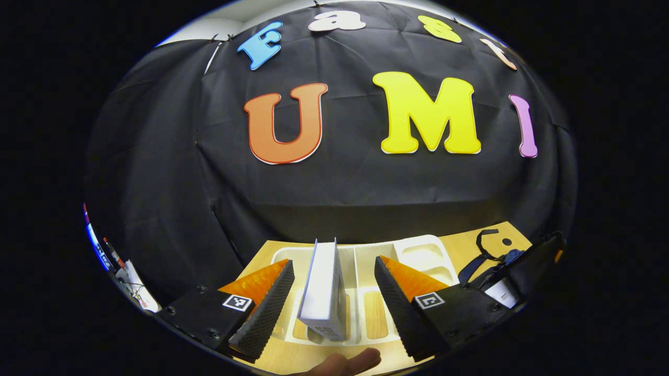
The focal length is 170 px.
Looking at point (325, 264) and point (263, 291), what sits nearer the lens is point (263, 291).
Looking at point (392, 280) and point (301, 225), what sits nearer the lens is point (392, 280).
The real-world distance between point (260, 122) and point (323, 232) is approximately 47 cm.
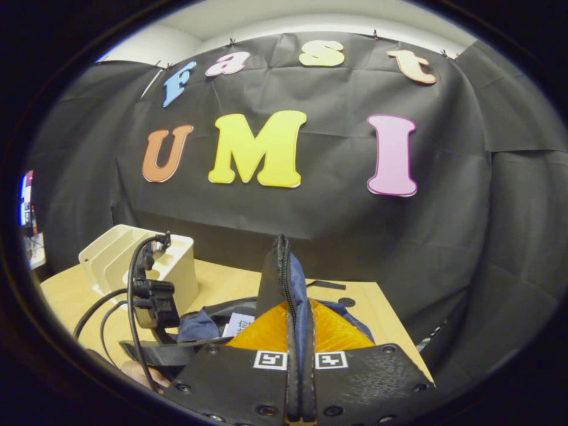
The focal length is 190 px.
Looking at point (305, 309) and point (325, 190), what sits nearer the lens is point (305, 309).
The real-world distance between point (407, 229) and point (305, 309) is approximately 59 cm.
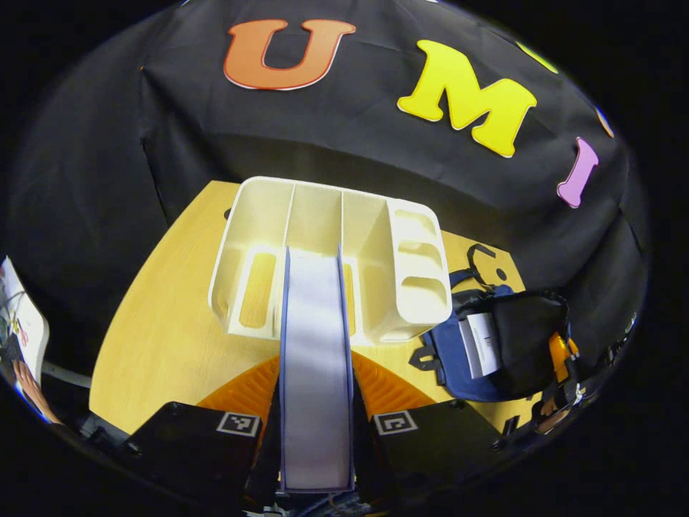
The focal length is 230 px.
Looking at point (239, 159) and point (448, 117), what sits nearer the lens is point (448, 117).
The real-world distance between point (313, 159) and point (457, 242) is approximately 53 cm.
